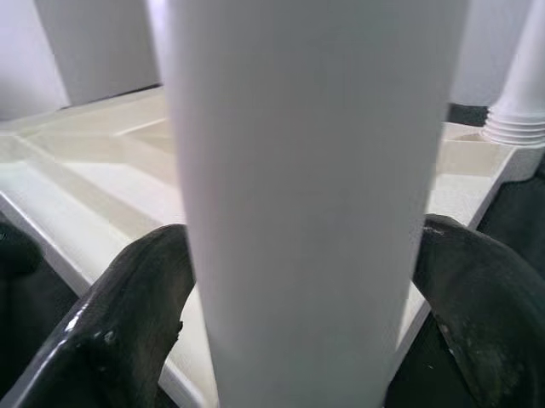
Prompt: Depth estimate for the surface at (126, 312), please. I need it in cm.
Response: I'd estimate 6.5 centimeters.

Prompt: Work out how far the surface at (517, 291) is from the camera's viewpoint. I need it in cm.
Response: I'd say 6.5 centimeters.

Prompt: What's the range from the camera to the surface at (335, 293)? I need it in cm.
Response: 6.2 centimeters, roughly.

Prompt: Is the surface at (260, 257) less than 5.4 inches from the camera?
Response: yes

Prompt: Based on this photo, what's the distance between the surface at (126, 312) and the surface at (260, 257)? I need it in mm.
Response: Just about 29 millimeters.

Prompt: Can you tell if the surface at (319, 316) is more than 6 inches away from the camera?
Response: no

